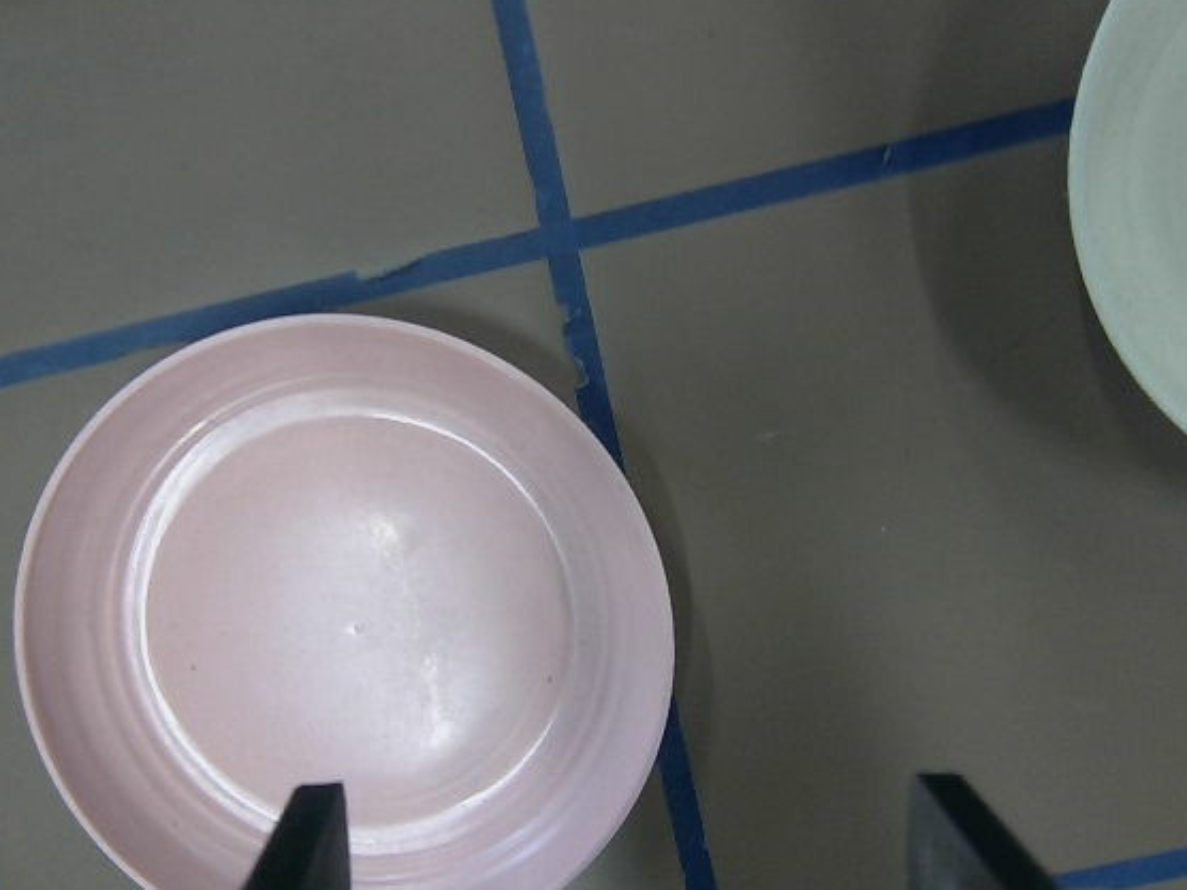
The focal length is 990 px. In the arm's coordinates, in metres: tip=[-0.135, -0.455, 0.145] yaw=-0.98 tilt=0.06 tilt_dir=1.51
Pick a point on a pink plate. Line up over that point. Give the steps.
Pink plate: pixel (334, 549)
Where the gripper would land: (614, 599)
Offset right in the picture ≈ -0.090 m
Offset up in the picture ≈ 0.016 m
Picture right, in the arm's axes = (cos(yaw), sin(yaw)) = (cos(-0.98), sin(-0.98)) = (0.557, -0.830)
Picture up, in the arm's axes = (-sin(yaw), cos(yaw)) = (0.830, 0.557)
Move = offset right × picture right + offset up × picture up = -0.090 × (0.557, -0.830) + 0.016 × (0.830, 0.557) = (-0.037, 0.084) m
New position = tip + move = (-0.135, -0.455) + (-0.037, 0.084) = (-0.172, -0.371) m
Length of the move = √((-0.037)² + 0.084²) = 0.092 m
Already lined up (within 0.02 m)? 0.092 ≥ 0.02, so no
